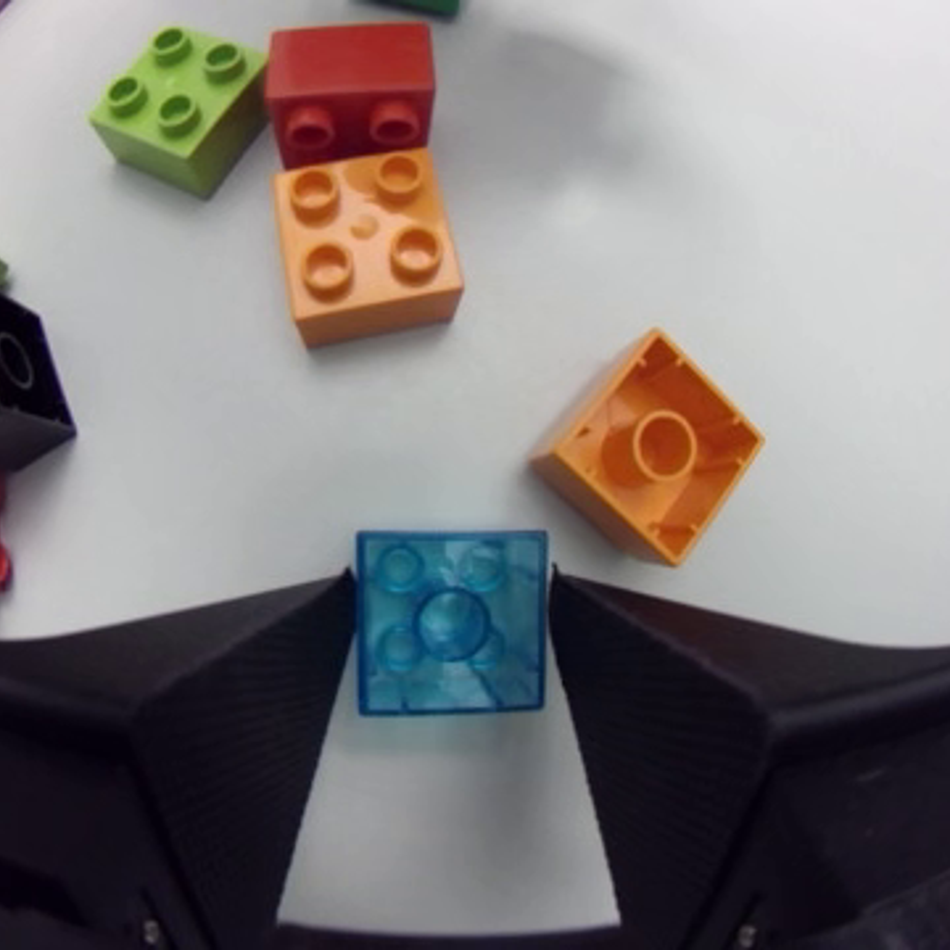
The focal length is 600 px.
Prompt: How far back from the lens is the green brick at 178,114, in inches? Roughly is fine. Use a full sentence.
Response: The estimated depth of the green brick at 178,114 from the camera is 4 in.

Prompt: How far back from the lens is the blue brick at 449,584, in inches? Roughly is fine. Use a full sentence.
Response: The estimated depth of the blue brick at 449,584 from the camera is 4 in.

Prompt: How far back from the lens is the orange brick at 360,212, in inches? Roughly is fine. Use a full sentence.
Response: The estimated depth of the orange brick at 360,212 from the camera is 4 in.

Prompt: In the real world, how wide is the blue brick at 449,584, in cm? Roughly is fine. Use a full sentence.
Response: The true width of the blue brick at 449,584 is 3 cm.

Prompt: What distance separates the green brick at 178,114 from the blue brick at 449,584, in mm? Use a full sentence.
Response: In the real scene, the green brick at 178,114 and the blue brick at 449,584 are separated by 109 mm, point to point.

